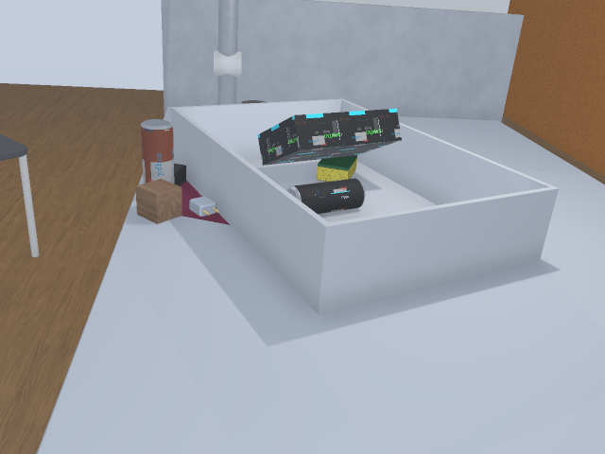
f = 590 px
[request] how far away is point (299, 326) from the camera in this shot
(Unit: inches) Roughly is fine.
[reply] 28
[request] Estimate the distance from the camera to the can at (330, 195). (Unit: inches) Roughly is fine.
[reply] 39
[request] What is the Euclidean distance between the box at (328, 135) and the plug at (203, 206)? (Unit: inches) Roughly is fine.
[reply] 10
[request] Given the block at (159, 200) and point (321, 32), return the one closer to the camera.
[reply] block at (159, 200)
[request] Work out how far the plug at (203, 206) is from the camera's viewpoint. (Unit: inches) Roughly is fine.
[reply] 38
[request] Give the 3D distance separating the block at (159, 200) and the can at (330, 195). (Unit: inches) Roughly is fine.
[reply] 11
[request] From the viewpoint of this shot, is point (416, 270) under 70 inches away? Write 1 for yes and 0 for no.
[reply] 1
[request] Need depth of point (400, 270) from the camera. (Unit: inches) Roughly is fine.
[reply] 30
